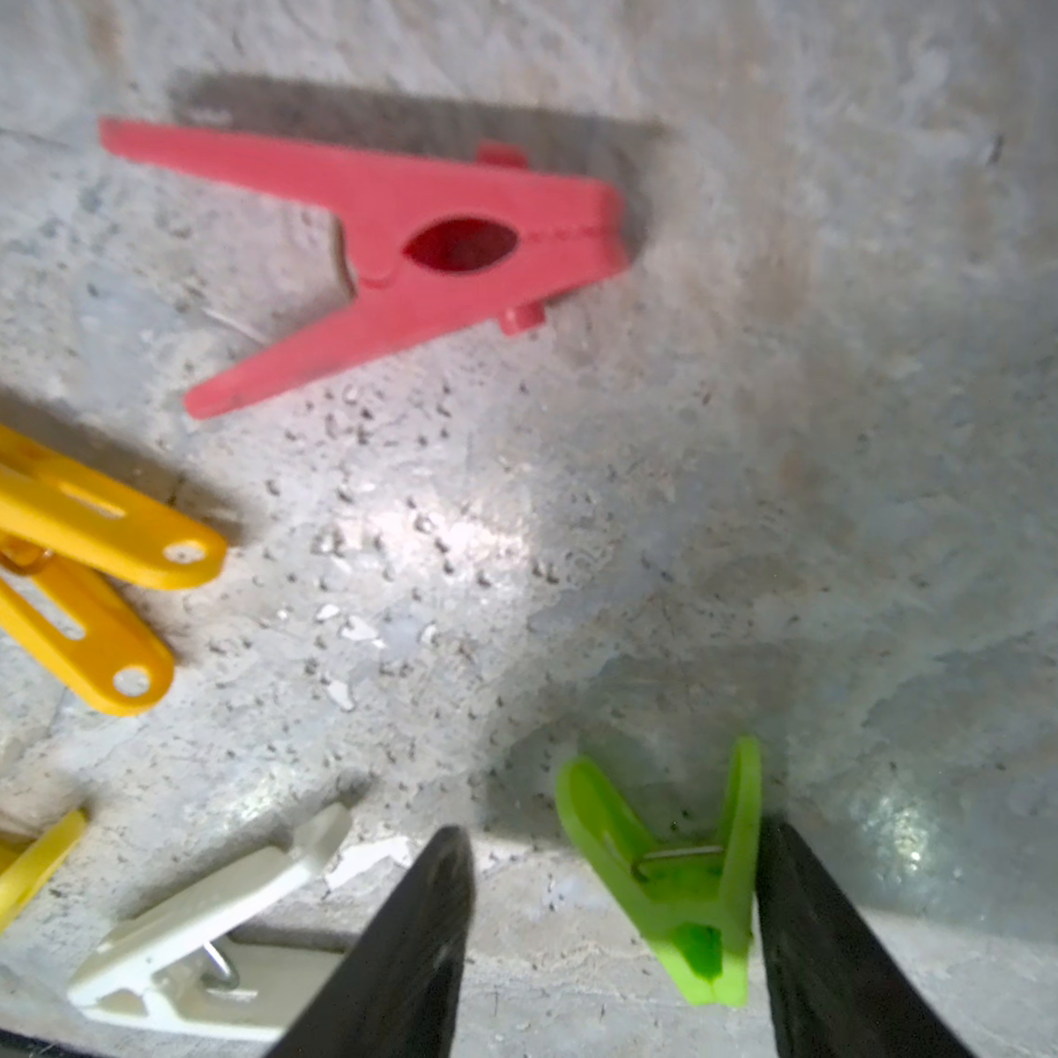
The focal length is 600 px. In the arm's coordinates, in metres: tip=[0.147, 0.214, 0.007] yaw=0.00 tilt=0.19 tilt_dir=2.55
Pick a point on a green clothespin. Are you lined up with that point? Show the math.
Green clothespin: at (674, 880)
Where the gripper would land: (603, 862)
Offset right in the image ≈ 0.011 m
Offset up in the image ≈ 0.000 m
Image right, in the arm's axes = (cos(yaw), sin(yaw)) = (cos(0.00), sin(0.00)) = (1.000, 0.000)
Image up, in the arm's axes = (-sin(yaw), cos(yaw)) = (0.000, 1.000)
Move = offset right × image right + offset up × image up = 0.011 × (1.000, 0.000) + 0.000 × (0.000, 1.000) = (0.011, 0.000) m
Target = tip + move = (0.147, 0.214) + (0.011, 0.000) = (0.158, 0.214) m
Length of the move = √(0.011² + 0.000²) = 0.011 m
Lined up (within 0.02 m)? 0.011 < 0.02, so yes
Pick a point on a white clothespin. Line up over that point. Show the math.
White clothespin: at (215, 924)
Where the gripper would land: (603, 862)
Offset right in the image ≈ -0.066 m
Offset up in the image ≈ -0.016 m
Image right, in the arm's axes = (cos(yaw), sin(yaw)) = (cos(0.00), sin(0.00)) = (1.000, 0.000)
Image up, in the arm's axes = (-sin(yaw), cos(yaw)) = (0.000, 1.000)
Move = offset right × image right + offset up × image up = -0.066 × (1.000, 0.000) + (-0.016) × (0.000, 1.000) = (-0.066, -0.016) m
Target = tip + move = (0.147, 0.214) + (-0.066, -0.016) = (0.081, 0.198) m
Length of the move = √((-0.066)² + (-0.016)²) = 0.068 m
Already lined up (within 0.02 m)? 0.068 ≥ 0.02, so no
